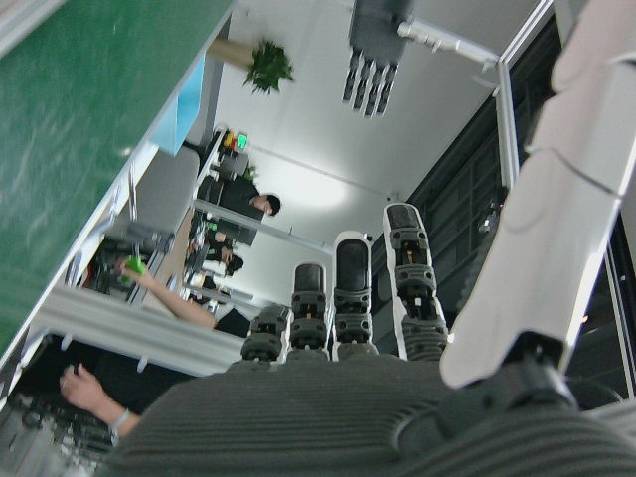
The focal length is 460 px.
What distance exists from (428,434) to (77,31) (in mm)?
368

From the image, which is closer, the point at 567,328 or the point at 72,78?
the point at 567,328

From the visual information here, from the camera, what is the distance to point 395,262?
0.205 metres

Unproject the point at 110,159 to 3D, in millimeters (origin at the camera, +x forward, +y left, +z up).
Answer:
(445, 202, 80)

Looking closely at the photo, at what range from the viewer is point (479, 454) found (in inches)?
2.60

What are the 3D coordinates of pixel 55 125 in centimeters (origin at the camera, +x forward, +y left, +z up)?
(33.0, 19.0, 8.4)

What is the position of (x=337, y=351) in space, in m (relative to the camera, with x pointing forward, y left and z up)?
(0.224, -0.009, -0.053)

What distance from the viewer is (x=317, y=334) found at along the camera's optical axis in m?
0.213

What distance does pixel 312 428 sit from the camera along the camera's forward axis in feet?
0.267

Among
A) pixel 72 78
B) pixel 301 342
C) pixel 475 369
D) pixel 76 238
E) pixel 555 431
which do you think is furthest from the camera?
pixel 76 238

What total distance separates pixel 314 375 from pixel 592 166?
0.228 feet

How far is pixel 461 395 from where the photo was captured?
0.252ft

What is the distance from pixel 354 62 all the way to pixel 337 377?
0.798 metres

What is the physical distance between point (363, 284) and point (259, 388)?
15.4 centimetres

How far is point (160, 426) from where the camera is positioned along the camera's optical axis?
0.084 metres

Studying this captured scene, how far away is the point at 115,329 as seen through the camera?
0.630 metres

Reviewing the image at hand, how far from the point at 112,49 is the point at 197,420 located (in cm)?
39.1

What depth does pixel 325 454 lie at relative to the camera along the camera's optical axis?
0.248 feet

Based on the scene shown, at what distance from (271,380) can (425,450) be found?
0.034 meters

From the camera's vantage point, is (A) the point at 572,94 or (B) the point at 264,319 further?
(B) the point at 264,319

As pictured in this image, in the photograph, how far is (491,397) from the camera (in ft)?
0.244

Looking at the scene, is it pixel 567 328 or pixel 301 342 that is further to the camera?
pixel 301 342

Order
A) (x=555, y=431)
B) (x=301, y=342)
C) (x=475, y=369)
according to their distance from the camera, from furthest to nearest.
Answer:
(x=301, y=342), (x=475, y=369), (x=555, y=431)
